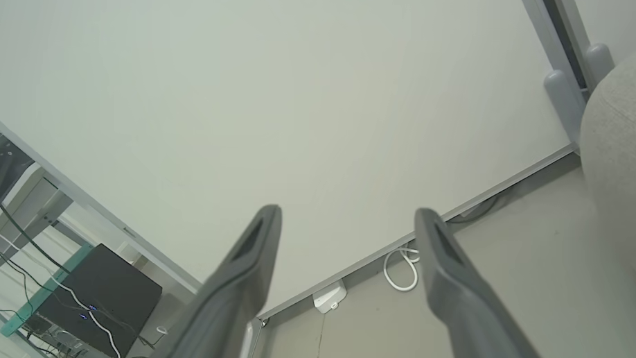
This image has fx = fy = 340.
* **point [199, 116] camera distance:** 0.713 m
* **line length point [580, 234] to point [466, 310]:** 0.689 m
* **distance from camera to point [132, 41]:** 0.658 m
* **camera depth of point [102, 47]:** 0.669 m
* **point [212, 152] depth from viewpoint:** 0.749 m
